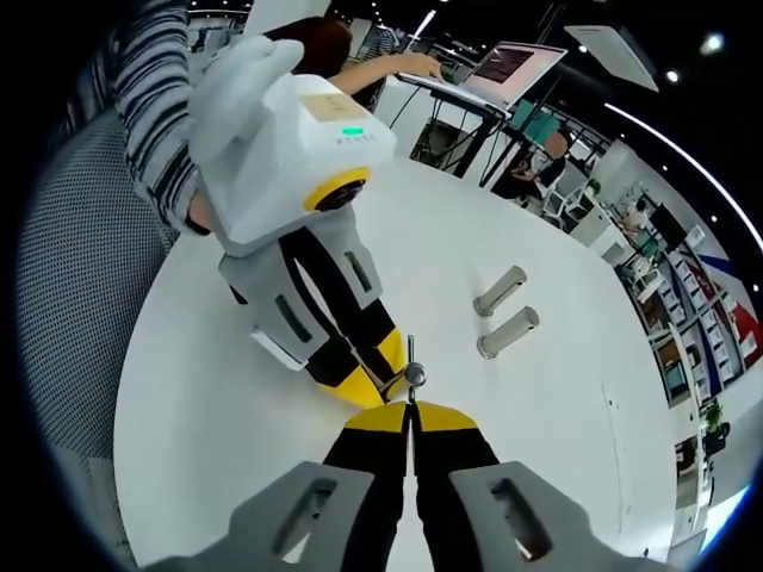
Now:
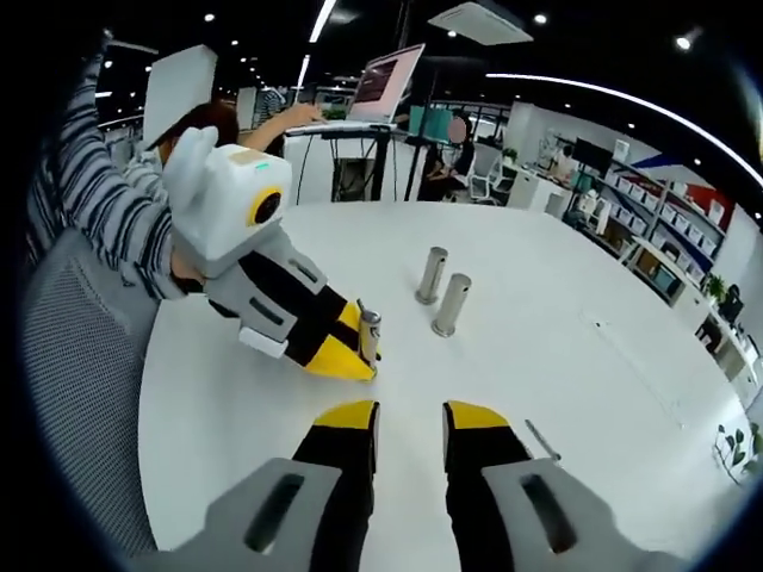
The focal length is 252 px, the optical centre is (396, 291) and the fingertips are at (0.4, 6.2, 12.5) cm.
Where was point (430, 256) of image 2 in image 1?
[508, 274]
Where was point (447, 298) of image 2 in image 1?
[508, 326]
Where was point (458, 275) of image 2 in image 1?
[529, 309]
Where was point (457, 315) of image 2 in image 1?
[508, 344]
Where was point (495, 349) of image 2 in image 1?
[523, 390]
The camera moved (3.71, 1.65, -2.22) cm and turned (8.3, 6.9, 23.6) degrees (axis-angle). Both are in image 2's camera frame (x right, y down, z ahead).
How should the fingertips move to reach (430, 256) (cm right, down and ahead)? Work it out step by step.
In image 1: (508, 274)
Lens distortion: too large to triangulate
Estimated depth: about 26.5 cm
Right of the camera = (x - centre x) * depth / focal length = (430 - 396) * 26.5 / 252 = 3.6 cm
Down from the camera = (y - centre y) * depth / focal length = (256 - 291) * 26.5 / 252 = -3.7 cm
From the fingertips = (right, down, depth) - fingertips = (3.6, -3.7, 26.5) - (0.4, 6.2, 12.5) = (3.2, -9.9, 14.0) cm
Between the fingers? no
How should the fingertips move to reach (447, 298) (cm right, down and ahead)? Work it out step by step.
In image 1: (508, 326)
Lens distortion: too large to triangulate
Estimated depth: about 23.5 cm
Right of the camera = (x - centre x) * depth / focal length = (447 - 396) * 23.5 / 252 = 4.8 cm
Down from the camera = (y - centre y) * depth / focal length = (298 - 291) * 23.5 / 252 = 0.7 cm
From the fingertips = (right, down, depth) - fingertips = (4.8, 0.7, 23.5) - (0.4, 6.2, 12.5) = (4.4, -5.5, 11.0) cm
Between the fingers? no
